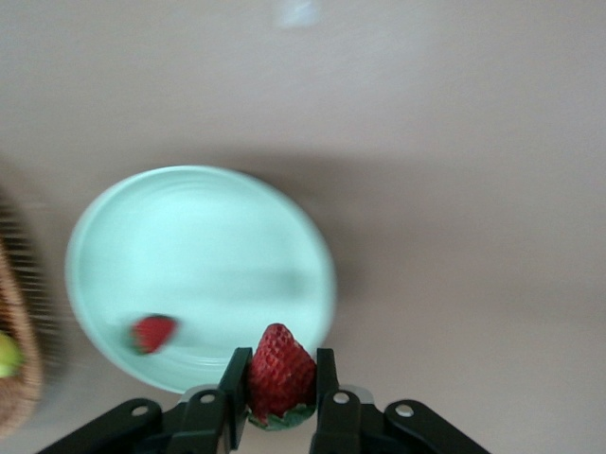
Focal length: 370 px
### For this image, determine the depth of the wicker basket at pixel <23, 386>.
Roughly 311 millimeters.

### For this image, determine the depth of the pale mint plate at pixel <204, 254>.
Roughly 293 millimeters.

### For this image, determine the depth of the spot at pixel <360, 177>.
Roughly 277 millimeters.

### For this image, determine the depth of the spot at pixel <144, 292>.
Roughly 303 millimeters.

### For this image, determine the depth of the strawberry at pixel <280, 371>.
Roughly 137 millimeters.

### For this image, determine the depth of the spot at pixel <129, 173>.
Roughly 277 millimeters.

